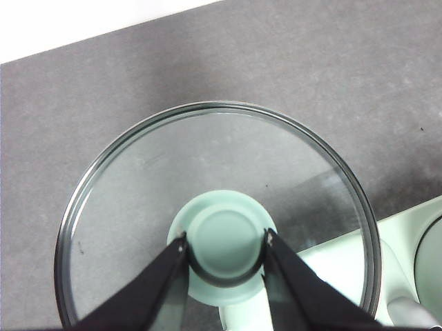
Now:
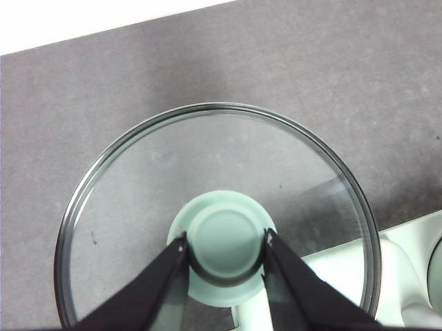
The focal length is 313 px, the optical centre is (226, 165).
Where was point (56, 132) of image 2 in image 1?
[39, 144]
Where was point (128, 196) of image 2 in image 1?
[113, 204]
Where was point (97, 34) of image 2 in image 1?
[76, 44]
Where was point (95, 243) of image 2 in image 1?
[83, 253]
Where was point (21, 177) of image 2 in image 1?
[6, 191]
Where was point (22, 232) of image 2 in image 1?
[9, 245]
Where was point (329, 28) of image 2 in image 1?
[309, 25]
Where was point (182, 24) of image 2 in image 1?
[162, 29]
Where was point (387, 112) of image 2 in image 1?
[369, 106]
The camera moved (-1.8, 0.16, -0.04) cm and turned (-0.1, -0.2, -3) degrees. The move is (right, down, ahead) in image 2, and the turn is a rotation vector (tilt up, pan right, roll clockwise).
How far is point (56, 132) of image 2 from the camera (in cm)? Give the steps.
Match in image 1: (39, 144)
Lens distortion: small
Without the rotation = (39, 144) rotated by (0.1, 0.2, 3) degrees = (42, 134)
Shift in x = 42 - 56 = -14 px
Pixels from centre = 42 - 226 = -184 px
Depth = (focal length × move right - pixels from centre × move ahead) / shift = (313 × (-1.8) - (-184) × (-0.04)) / (-14) = (-563.4 - 7.36) / (-14) = -570.76 / (-14) = 40.8 cm
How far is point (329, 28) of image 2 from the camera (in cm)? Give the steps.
Match in image 1: (309, 25)
Lens distortion: small
Without the rotation = (309, 25) rotated by (0.1, 0.2, 3) degrees = (317, 29)
Shift in x = 317 - 329 = -12 px
Pixels from centre = 317 - 226 = 91 px
Depth = (focal length × move right - pixels from centre × move ahead) / shift = (313 × (-1.8) - 91 × (-0.04)) / (-12) = (-563.4 - (-3.64)) / (-12) = -559.76 / (-12) = 46.6 cm
